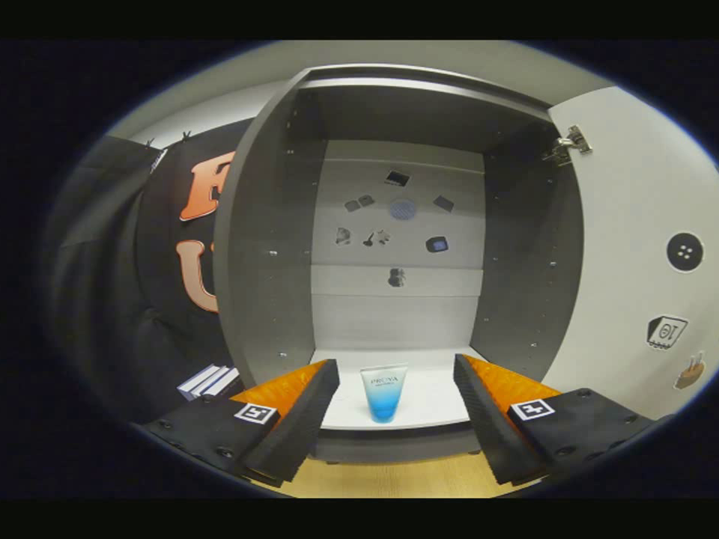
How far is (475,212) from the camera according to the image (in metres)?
0.492

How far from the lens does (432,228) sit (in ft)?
1.634

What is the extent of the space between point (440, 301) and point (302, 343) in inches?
12.08

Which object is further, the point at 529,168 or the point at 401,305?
the point at 401,305

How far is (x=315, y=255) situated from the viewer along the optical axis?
0.505 m

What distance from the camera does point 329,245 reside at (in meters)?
0.503

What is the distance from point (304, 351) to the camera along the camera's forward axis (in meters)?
0.416

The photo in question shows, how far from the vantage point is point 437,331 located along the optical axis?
524 mm

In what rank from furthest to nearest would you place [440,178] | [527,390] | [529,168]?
[440,178]
[529,168]
[527,390]

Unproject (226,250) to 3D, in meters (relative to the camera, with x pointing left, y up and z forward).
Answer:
(0.109, 0.018, 0.179)

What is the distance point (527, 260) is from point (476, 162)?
0.316m

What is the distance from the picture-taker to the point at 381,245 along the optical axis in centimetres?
50.3

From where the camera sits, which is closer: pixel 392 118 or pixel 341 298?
pixel 392 118

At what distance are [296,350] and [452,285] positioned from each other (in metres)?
0.356

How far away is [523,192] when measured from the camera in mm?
330

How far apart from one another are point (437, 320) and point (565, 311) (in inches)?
12.53

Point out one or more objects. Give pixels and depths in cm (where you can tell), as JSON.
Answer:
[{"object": "grey cabinet", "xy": [269, 247]}, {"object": "wooden floor", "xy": [390, 478]}, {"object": "small blue-and-white tube", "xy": [384, 394]}, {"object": "metal hinge", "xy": [570, 144], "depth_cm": 17.8}]

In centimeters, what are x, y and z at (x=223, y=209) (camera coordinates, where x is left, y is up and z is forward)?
(11.3, 5.6, 17.4)
